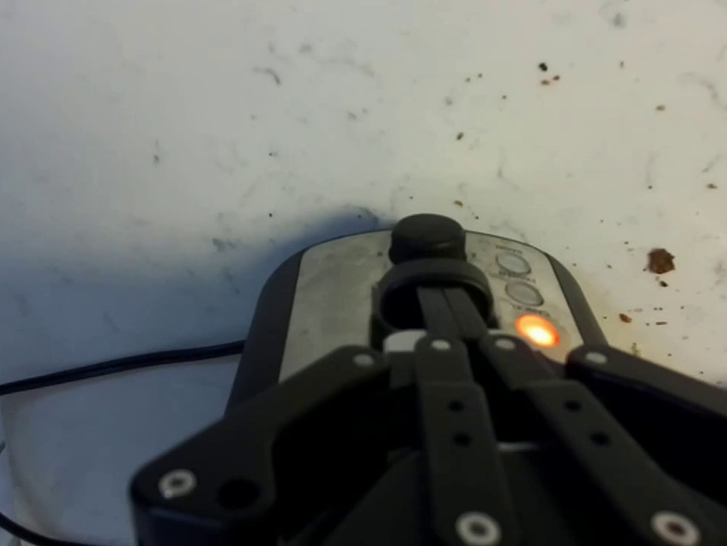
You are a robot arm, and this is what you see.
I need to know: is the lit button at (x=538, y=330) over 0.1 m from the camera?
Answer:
yep
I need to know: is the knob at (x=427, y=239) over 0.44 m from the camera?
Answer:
nope
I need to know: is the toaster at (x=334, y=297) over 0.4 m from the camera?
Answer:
nope
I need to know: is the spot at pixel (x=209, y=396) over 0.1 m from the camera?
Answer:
yep
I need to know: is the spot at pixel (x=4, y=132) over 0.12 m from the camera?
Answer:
yep
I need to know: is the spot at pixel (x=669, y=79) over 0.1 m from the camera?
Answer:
yep
